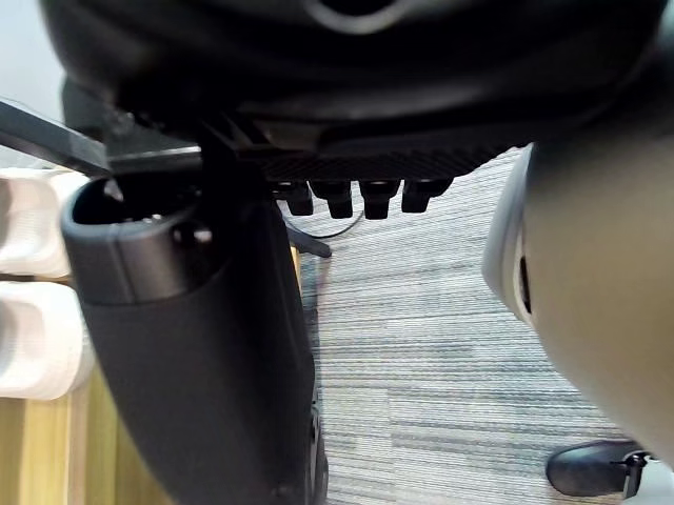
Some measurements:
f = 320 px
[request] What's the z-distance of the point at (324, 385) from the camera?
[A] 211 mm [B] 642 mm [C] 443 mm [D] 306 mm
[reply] B
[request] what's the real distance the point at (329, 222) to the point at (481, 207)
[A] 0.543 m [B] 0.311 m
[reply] B
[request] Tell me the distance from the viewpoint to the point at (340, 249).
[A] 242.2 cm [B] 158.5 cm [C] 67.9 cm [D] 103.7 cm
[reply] C
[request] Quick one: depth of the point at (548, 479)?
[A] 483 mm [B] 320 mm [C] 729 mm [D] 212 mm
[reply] A
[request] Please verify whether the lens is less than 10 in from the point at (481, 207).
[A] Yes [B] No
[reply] B
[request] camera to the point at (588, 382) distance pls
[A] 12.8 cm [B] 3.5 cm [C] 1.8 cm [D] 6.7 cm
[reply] D
